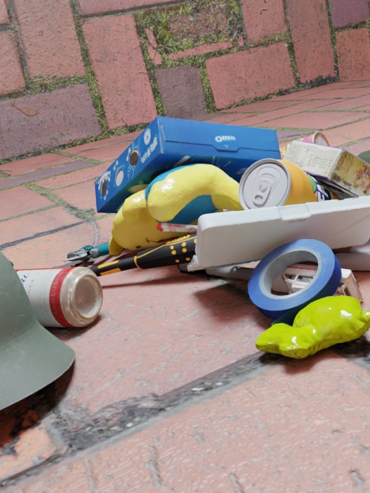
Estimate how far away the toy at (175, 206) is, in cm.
87.3
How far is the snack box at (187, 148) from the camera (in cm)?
93.8
